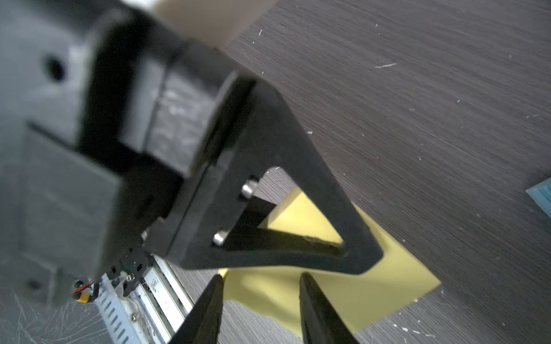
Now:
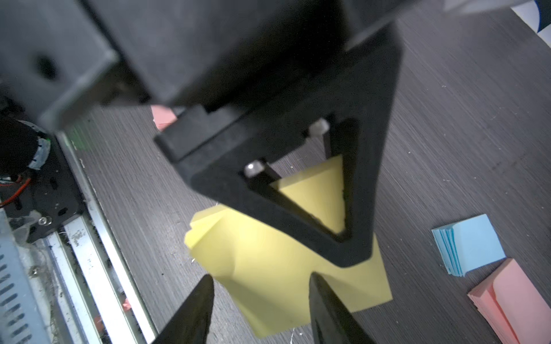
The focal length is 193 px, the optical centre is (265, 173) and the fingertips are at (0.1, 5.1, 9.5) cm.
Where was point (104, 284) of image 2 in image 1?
[180, 320]
